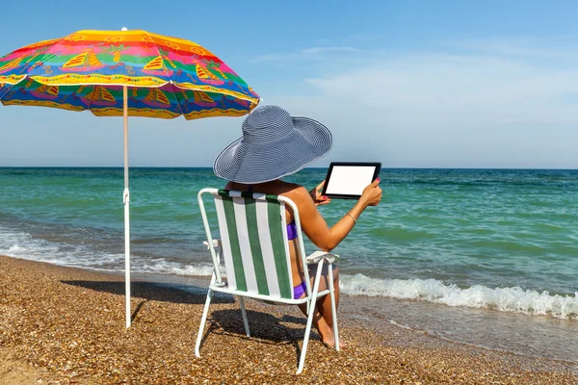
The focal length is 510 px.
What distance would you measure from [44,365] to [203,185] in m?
33.5

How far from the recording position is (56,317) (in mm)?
3883

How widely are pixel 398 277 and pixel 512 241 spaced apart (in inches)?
157

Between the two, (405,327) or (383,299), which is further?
(383,299)

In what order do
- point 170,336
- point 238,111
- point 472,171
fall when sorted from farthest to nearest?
point 472,171
point 238,111
point 170,336

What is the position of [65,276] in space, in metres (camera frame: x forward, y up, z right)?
(6.24, -1.03, -2.71)

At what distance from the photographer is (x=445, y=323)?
5352 millimetres

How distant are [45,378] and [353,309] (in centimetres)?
363

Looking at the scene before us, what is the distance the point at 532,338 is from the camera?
4.95 metres

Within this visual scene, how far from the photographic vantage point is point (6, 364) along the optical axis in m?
2.97

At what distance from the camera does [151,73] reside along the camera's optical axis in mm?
3412

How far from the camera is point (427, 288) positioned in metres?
6.62

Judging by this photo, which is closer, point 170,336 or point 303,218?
point 303,218

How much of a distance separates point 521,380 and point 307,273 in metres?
1.75

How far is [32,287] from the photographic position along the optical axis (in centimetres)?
494

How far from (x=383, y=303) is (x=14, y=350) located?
13.4 ft

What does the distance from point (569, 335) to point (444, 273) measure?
253 centimetres

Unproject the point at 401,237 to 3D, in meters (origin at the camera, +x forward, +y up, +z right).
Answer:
(10.78, -0.94, 2.36)

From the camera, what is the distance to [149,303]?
479cm

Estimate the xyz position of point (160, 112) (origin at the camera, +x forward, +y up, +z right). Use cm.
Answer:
(528, 83, -132)

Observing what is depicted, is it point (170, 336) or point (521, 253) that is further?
point (521, 253)

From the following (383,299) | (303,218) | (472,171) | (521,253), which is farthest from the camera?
(472,171)

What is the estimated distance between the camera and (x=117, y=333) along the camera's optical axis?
371cm
